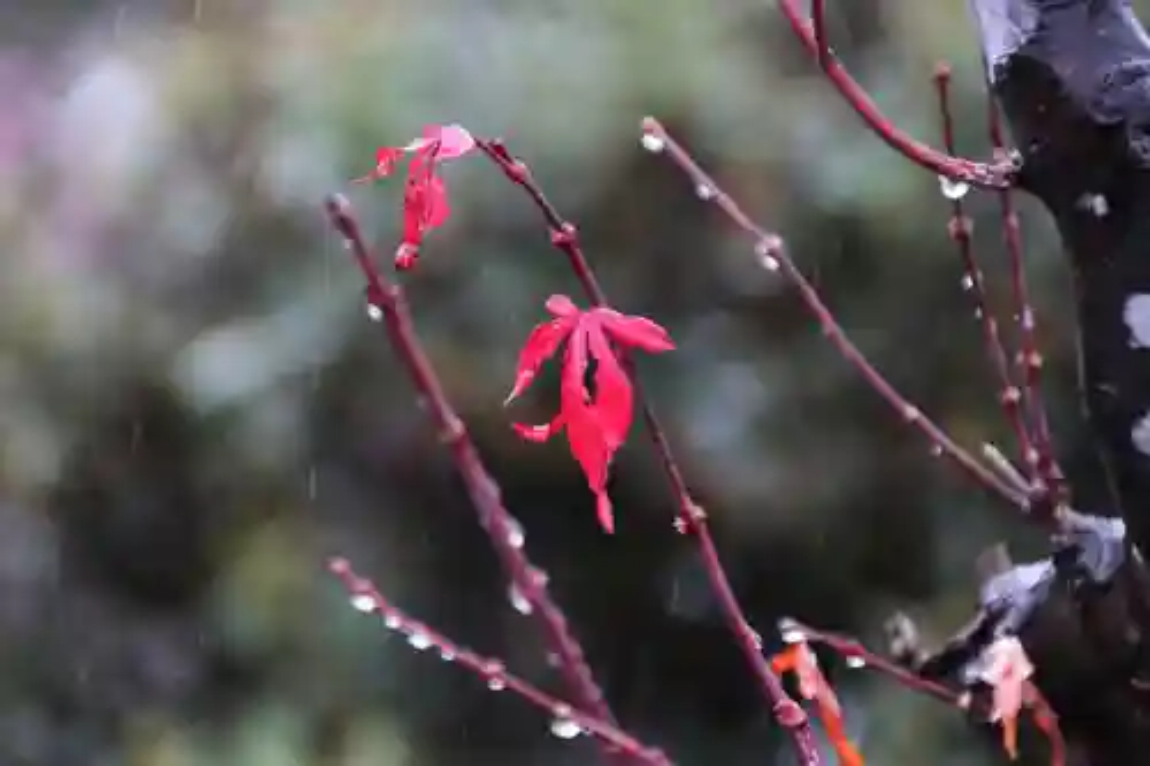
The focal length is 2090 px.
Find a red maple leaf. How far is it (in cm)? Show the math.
Location: (576, 399)
Edges: (587, 309), (606, 530)
Apparent span = sqrt((606 - 587)^2 + (530 - 309)^2) = 222 px
True span ≈ 4.5 cm
Depth = focal length * true span / apparent span = 2090 * 4.5 / 222 = 42.4 cm
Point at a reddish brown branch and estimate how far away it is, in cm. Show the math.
Location: (668, 463)
Edges: (497, 141), (810, 762)
Apparent span = sqrt((810 - 497)^2 + (762 - 141)^2) = 695 px
True span ≈ 14.0 cm
Depth = focal length * true span / apparent span = 2090 * 14.0 / 695 = 42.1 cm
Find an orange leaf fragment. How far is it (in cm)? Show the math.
Location: (819, 698)
Edges: (790, 645), (859, 764)
Apparent span = sqrt((859 - 790)^2 + (764 - 645)^2) = 138 px
True span ≈ 3.0 cm
Depth = focal length * true span / apparent span = 2090 * 3.0 / 138 = 45.4 cm
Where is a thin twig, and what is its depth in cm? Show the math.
Location: (470, 468)
Edges: (332, 196), (603, 721)
Apparent span = sqrt((603 - 332)^2 + (721 - 196)^2) = 591 px
True span ≈ 13.3 cm
Depth = focal length * true span / apparent span = 2090 * 13.3 / 591 = 47.0 cm
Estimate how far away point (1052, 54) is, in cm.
40.7
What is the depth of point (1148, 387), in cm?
41.3
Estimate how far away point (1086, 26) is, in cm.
40.9
